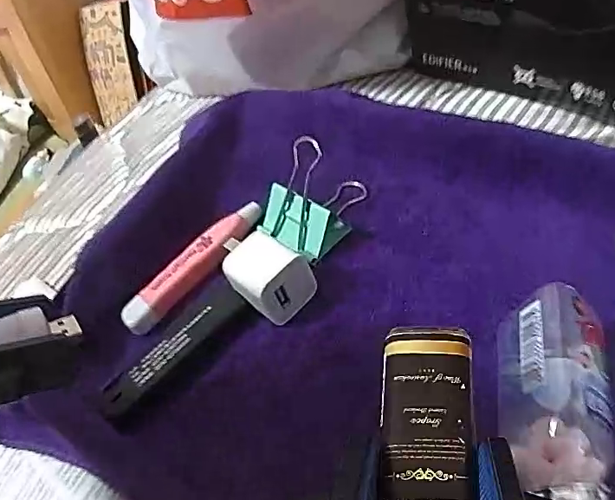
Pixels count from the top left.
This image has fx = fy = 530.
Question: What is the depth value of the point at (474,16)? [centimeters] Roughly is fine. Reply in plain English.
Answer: Measured from the camera, the point at (474,16) is 28 cm away.

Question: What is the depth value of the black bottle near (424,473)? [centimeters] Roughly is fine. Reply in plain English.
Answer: Measured from the camera, the black bottle near (424,473) is 11 cm away.

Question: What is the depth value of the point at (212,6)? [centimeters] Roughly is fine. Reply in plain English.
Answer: Measured from the camera, the point at (212,6) is 30 cm away.

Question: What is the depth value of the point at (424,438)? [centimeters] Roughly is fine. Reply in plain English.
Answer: Measured from the camera, the point at (424,438) is 11 cm away.

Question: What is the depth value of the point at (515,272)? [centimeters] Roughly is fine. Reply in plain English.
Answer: Measured from the camera, the point at (515,272) is 21 cm away.

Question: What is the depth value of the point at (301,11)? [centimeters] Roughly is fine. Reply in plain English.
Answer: Measured from the camera, the point at (301,11) is 31 cm away.

